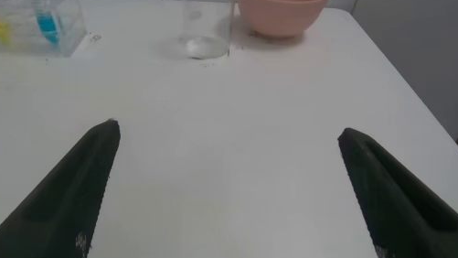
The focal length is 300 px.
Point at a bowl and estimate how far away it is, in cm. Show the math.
Position in the image: (282, 3)
Edges: (239, 8), (322, 8)
Size in pixels = 322 − 239 = 83 px
Physical size ≈ 12.4 cm
Distance = focal length × physical size / size in pixels = 300 × 12.4 / 83 = 44.8 cm
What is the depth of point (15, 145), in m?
0.301
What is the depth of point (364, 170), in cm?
10.3
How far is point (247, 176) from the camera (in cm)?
28.1
